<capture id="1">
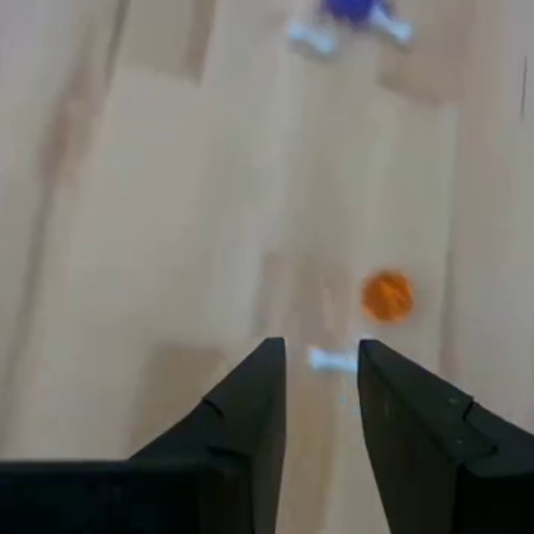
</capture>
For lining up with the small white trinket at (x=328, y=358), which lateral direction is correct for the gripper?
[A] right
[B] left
[A]
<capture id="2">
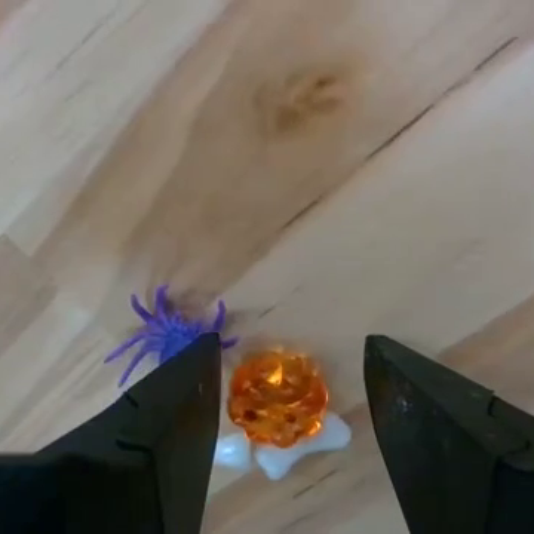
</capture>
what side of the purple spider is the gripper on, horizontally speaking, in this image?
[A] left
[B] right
[B]
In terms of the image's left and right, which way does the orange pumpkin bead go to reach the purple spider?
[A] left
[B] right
[A]
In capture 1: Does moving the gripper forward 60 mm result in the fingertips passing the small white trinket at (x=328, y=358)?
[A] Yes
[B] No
[B]
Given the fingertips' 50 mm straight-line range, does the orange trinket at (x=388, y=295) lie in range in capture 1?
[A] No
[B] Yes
[A]
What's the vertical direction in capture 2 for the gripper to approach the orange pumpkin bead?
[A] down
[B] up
[A]
